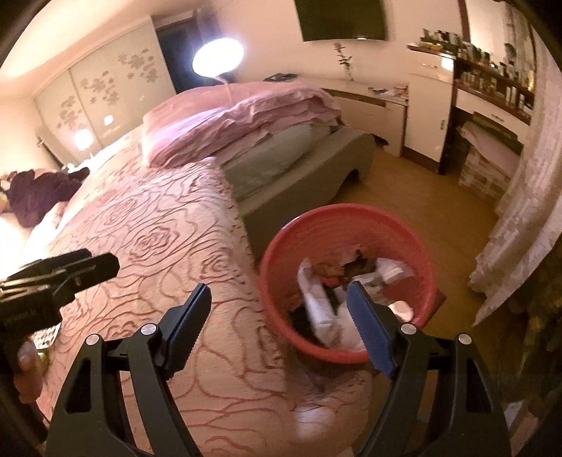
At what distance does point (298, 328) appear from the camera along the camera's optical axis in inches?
9.38

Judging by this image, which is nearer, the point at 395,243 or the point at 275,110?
the point at 395,243

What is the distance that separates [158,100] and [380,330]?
3.888 m

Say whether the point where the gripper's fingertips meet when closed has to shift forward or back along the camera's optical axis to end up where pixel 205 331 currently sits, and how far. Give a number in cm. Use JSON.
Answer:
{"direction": "forward", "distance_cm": 3.2}

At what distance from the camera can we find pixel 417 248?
229mm

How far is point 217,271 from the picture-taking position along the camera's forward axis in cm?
20.0

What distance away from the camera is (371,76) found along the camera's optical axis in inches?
53.22

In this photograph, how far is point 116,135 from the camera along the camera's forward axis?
8.221ft

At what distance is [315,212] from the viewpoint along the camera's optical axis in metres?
0.295

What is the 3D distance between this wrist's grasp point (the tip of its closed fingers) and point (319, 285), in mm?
170

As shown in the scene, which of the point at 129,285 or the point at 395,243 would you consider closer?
the point at 129,285

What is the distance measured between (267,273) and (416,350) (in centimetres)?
20.1

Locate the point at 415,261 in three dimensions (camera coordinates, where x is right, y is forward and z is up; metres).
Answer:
(0.172, 0.233, -0.038)

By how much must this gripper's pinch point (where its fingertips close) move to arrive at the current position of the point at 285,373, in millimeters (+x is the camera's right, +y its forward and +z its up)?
(4, 24, -82)

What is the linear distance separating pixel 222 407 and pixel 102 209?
0.451 metres

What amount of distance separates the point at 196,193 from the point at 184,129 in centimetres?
52.5

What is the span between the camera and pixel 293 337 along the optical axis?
192 millimetres

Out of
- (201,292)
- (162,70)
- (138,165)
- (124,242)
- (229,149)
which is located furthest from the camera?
(162,70)

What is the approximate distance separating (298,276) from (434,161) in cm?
134.7

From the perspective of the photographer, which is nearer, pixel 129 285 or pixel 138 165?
pixel 129 285

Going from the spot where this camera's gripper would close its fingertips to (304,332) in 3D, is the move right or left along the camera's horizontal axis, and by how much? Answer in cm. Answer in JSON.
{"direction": "right", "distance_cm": 2.9}

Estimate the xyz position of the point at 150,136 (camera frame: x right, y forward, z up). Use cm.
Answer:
(-53.4, 71.9, 39.5)

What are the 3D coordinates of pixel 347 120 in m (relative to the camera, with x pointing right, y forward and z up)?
(0.523, 1.443, 0.849)

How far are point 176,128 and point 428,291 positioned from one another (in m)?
0.858

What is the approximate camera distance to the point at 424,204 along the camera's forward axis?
959 millimetres

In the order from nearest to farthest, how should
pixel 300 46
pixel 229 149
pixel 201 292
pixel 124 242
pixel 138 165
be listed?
pixel 201 292 → pixel 124 242 → pixel 229 149 → pixel 138 165 → pixel 300 46

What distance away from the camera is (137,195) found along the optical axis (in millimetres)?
345
